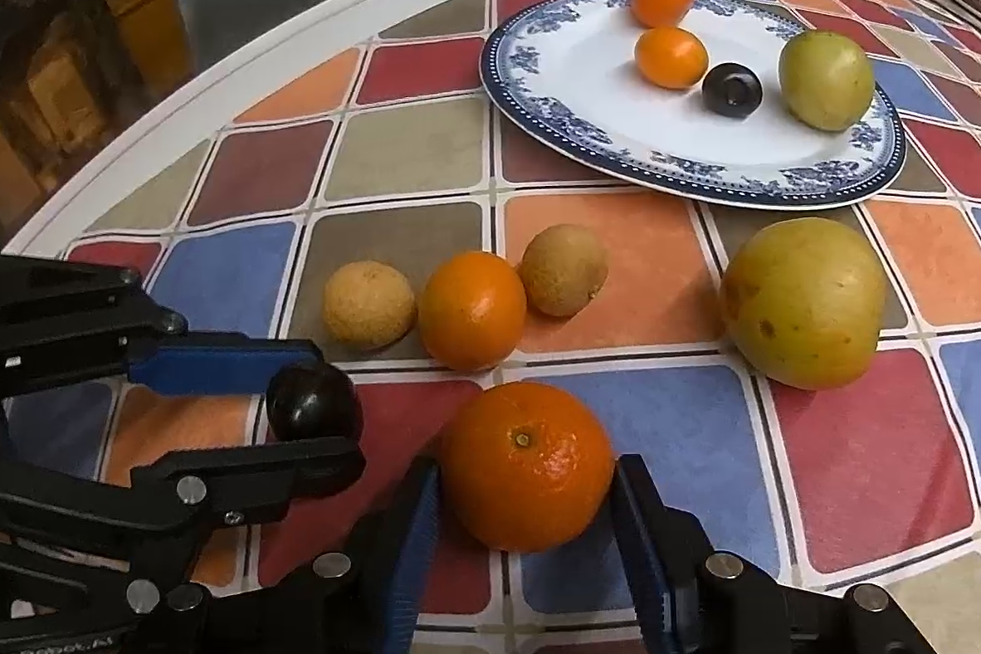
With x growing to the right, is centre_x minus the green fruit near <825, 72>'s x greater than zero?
no
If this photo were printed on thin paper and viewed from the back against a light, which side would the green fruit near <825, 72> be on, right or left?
left
